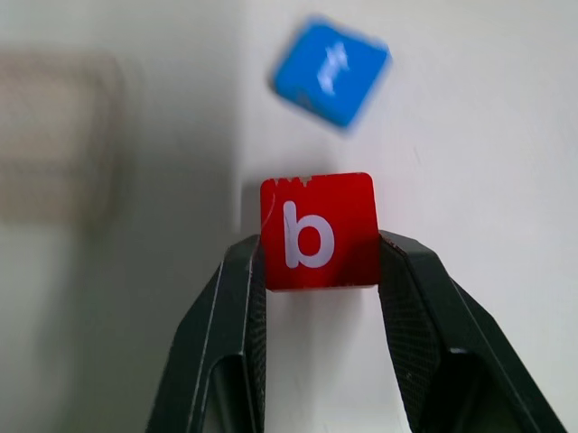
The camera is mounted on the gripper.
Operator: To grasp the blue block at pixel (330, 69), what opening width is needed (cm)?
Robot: 3.2 cm
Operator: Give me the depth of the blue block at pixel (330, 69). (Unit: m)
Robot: 0.125 m
